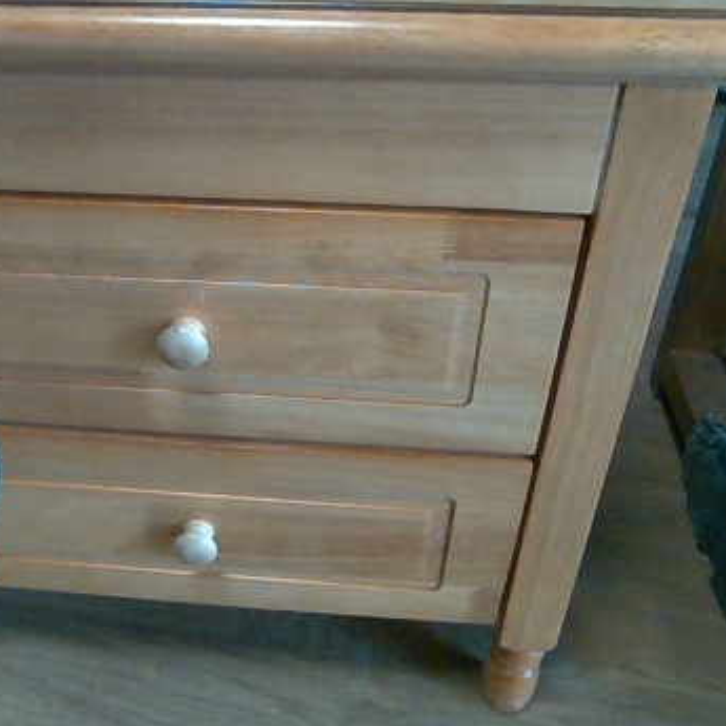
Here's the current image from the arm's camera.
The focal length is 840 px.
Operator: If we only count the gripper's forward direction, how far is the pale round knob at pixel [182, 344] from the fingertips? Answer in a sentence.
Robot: In the pointing direction, the distance still to close between the jaws and the pale round knob at pixel [182, 344] is 9.8 inches.
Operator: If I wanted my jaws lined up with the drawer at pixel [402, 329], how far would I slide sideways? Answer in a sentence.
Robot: The lateral shift required before the jaws line up with the drawer at pixel [402, 329] is 2.5 inches right.
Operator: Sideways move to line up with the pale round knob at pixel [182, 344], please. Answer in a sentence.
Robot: Compared with the fingertips, the pale round knob at pixel [182, 344] sits off to the side by 1.7 inches left.
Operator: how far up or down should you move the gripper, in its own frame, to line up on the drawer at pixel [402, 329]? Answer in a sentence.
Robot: The up/down offset of the drawer at pixel [402, 329] from the tool axis, in the gripper's own frame, is 6.6 inches down.
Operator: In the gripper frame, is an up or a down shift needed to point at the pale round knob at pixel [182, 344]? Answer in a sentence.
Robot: In the gripper's frame, pointing straight at the pale round knob at pixel [182, 344] requires the gripper to move down.
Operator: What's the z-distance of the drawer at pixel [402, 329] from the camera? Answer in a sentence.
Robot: By my estimate, the drawer at pixel [402, 329] is 16.0 inches from the camera.
